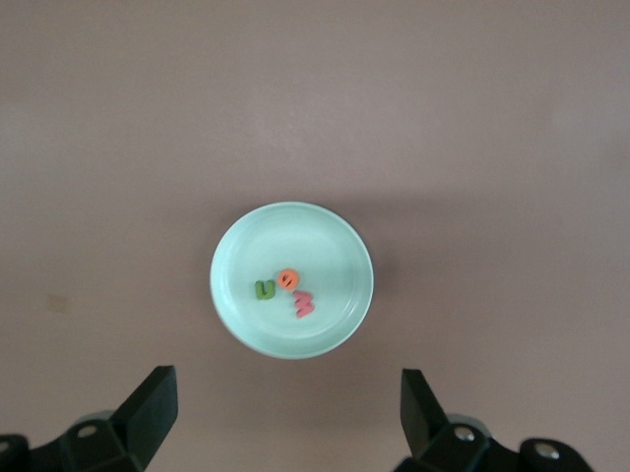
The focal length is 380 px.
Query: how far do the fingers have to go forward to get to the blue plate at pixel (298, 236)
Answer in inches.
Result: 12.4
Query: Determine whether the gripper is lined up with the blue plate at pixel (298, 236) to a tolerance of 0.5 inches.
Result: no
